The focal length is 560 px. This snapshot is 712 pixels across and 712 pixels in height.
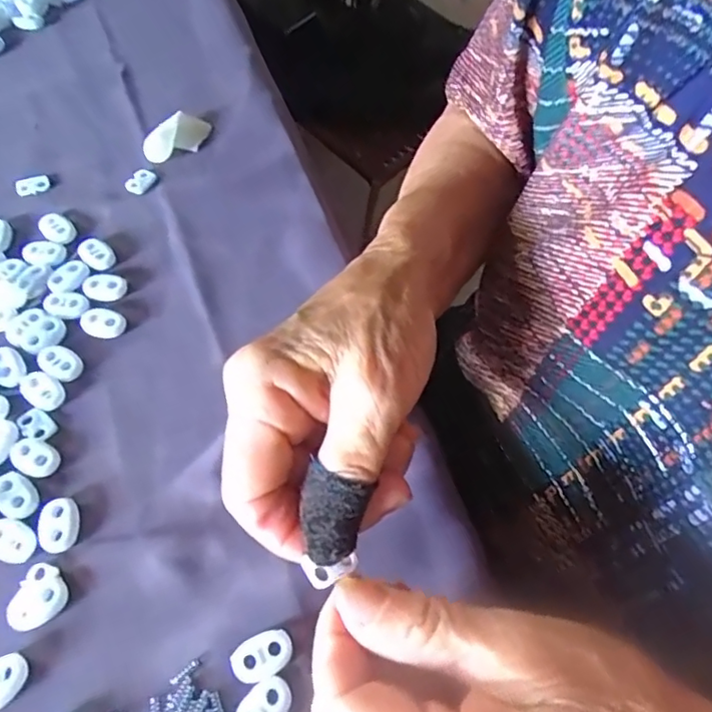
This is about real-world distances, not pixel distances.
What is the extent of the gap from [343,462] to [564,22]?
0.634 feet

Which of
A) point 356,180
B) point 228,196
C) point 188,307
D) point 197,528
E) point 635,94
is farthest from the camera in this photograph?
point 356,180

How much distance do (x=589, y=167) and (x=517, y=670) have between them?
176 millimetres

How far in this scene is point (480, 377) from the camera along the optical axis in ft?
0.975

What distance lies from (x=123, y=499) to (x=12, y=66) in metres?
0.321

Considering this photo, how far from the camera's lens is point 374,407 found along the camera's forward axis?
17.8 centimetres

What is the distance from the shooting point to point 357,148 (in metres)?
0.606

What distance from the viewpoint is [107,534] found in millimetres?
241

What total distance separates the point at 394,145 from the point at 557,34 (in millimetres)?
411

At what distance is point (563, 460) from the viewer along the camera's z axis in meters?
0.263

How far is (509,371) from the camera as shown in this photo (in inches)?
10.50

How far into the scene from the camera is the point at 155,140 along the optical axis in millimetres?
344

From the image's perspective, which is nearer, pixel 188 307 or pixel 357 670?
pixel 357 670

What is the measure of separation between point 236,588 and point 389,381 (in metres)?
0.116

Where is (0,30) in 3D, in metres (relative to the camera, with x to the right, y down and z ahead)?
(-0.254, -0.232, 0.396)

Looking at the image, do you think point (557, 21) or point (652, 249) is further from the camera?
point (557, 21)

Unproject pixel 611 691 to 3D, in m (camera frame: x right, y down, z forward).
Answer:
(0.070, 0.092, 0.153)

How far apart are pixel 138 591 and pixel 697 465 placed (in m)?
0.219

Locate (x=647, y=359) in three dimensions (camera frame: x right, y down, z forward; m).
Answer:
(0.104, 0.001, 0.200)

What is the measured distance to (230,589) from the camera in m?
0.229

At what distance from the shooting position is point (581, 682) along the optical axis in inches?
6.02

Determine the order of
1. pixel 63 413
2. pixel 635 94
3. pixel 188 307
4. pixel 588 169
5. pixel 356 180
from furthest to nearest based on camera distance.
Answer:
pixel 356 180
pixel 188 307
pixel 63 413
pixel 588 169
pixel 635 94
